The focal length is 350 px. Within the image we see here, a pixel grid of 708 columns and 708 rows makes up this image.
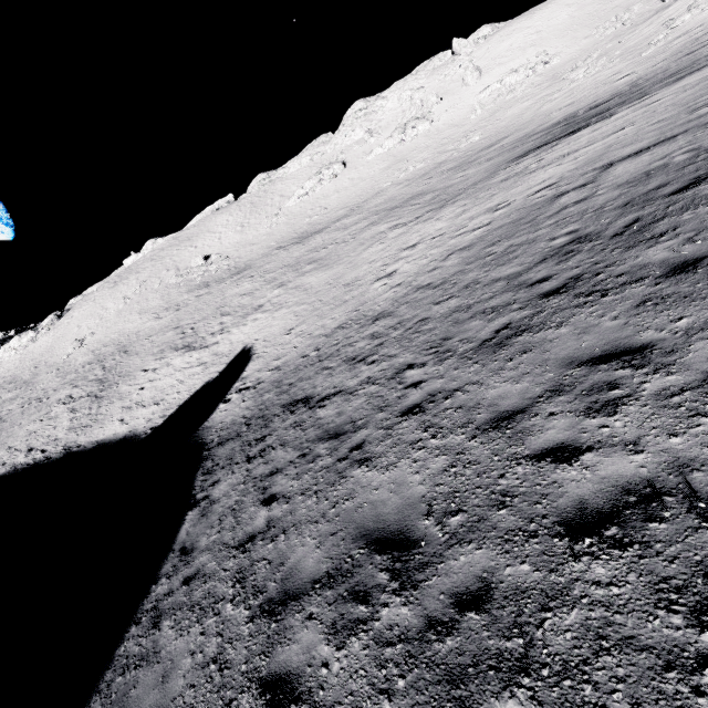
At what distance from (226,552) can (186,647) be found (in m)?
1.79

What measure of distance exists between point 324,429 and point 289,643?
5329 mm

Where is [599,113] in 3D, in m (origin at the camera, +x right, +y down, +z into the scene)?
(17.05, -16.74, 24.62)

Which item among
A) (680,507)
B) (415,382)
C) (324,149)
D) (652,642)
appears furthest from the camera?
(324,149)

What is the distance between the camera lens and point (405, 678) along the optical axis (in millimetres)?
3213

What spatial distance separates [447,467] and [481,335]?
3.99 metres

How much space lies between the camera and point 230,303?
1451 inches

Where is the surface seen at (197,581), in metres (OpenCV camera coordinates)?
(-2.98, 4.33, 6.74)

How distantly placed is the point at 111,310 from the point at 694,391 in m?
68.7

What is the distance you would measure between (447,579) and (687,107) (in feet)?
64.3

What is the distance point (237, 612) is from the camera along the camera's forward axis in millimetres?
5316

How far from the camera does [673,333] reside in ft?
16.0

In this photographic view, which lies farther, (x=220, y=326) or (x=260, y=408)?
(x=220, y=326)

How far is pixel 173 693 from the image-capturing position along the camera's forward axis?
15.4ft

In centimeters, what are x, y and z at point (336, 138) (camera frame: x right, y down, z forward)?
(-342, -4293, 7062)

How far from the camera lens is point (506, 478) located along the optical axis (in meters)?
4.53

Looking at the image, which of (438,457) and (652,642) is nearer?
(652,642)

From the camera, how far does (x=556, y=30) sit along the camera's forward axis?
167 feet

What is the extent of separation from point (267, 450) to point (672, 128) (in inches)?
696

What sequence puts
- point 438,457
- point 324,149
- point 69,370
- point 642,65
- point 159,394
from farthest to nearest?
point 324,149, point 69,370, point 642,65, point 159,394, point 438,457

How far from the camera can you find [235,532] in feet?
24.7

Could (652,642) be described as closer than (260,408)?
Yes

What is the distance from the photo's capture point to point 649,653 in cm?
247
